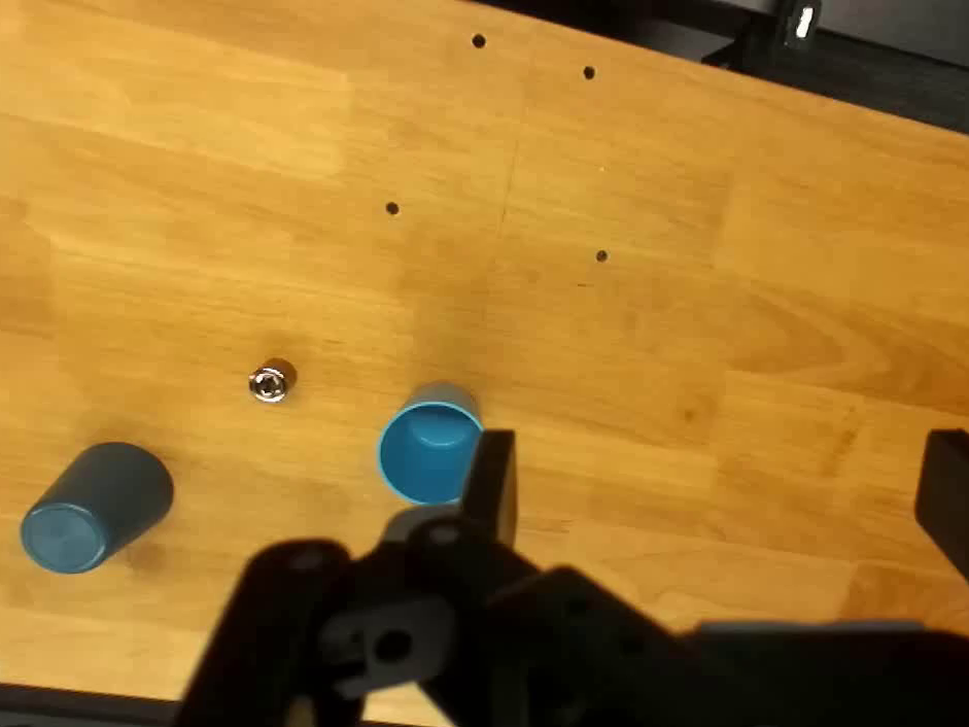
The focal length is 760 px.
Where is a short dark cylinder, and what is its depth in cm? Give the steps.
Position in the image: (107, 497)
Opposite edges: (66, 469), (122, 546)
Size in pixels = sqrt((122 - 66)^2 + (546 - 469)^2) = 95 px
Real size ≈ 7.2 cm
Depth = focal length * real size / size in pixels = 760 * 7.2 / 95 = 57.6 cm
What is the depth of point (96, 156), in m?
0.533
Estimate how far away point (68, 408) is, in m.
0.580
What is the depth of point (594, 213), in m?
0.575
